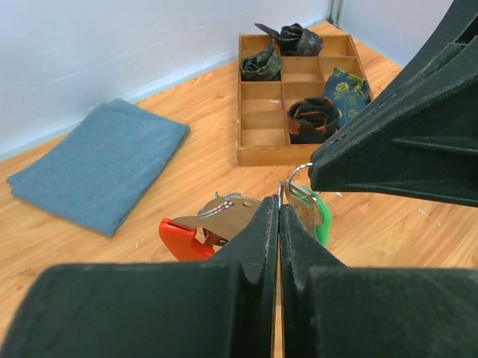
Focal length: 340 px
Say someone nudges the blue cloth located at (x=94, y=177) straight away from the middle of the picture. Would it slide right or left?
left
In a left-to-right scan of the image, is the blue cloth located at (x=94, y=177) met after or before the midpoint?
before
